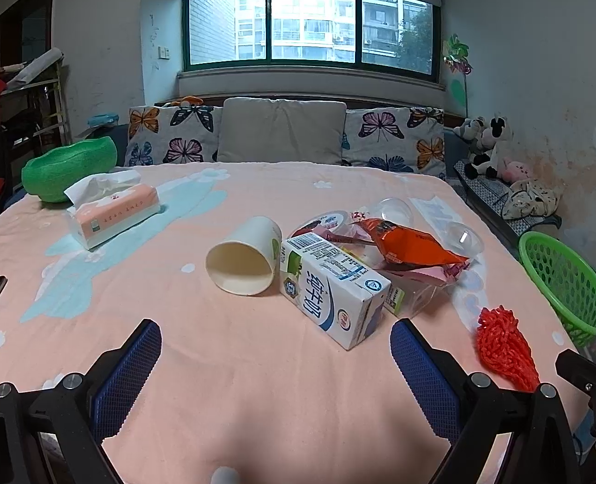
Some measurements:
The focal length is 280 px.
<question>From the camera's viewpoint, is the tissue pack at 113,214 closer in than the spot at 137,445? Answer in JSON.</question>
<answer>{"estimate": false}</answer>
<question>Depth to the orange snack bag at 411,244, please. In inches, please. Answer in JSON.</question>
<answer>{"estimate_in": 9.5}</answer>
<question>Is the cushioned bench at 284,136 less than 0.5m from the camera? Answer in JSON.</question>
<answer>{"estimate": false}</answer>
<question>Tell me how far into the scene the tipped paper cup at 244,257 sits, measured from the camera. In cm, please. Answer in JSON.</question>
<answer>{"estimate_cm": 30.3}</answer>
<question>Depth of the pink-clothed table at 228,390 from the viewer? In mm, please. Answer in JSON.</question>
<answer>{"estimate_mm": 205}</answer>
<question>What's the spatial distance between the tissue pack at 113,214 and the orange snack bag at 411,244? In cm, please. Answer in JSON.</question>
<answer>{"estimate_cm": 42.2}</answer>
